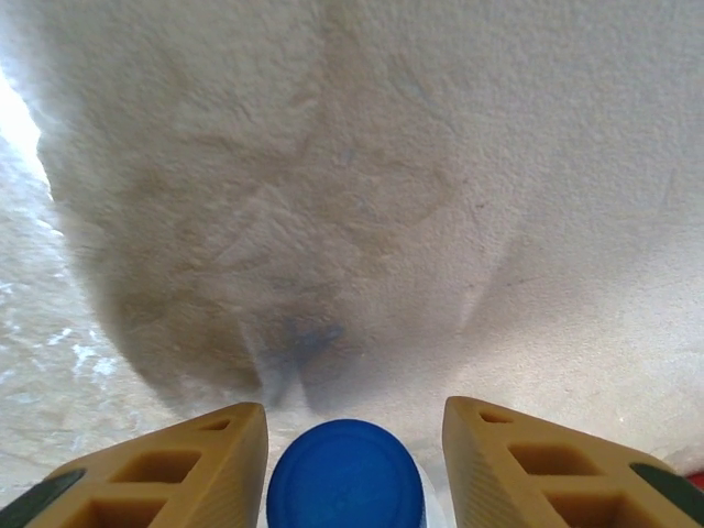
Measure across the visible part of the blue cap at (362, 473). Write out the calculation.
True size ~ 2.8 cm
Opposite edges: (273, 473), (418, 473)
Size in pixels = 418 - 273 = 145 px
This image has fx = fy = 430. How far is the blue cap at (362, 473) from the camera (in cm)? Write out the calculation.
Depth = focal length * true size / size in pixels = 430 * 2.8 / 145 = 8.3 cm
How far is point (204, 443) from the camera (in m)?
0.07
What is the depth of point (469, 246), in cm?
7.5
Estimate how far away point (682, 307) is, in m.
0.11
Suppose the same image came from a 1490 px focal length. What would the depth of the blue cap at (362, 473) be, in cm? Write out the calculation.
Depth = focal length * true size / size in pixels = 1490 * 2.8 / 145 = 28.8 cm
